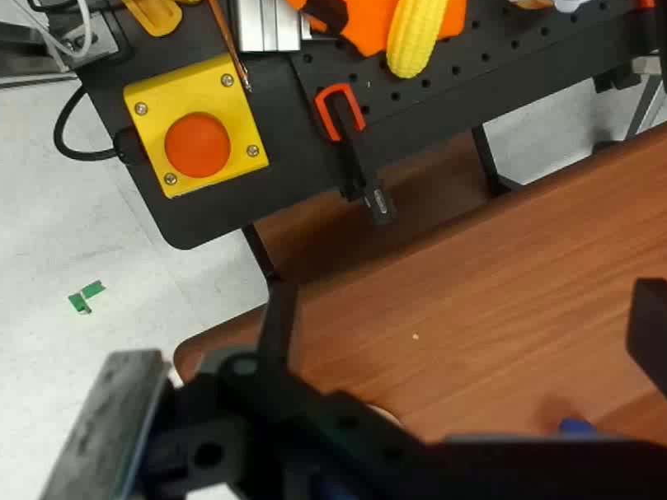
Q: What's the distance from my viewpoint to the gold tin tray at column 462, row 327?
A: I don't see any gold tin tray in this image.
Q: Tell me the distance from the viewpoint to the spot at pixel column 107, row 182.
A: Around 120.1 cm.
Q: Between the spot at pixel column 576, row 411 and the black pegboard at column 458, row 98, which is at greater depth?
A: The spot at pixel column 576, row 411 is the more distant one.
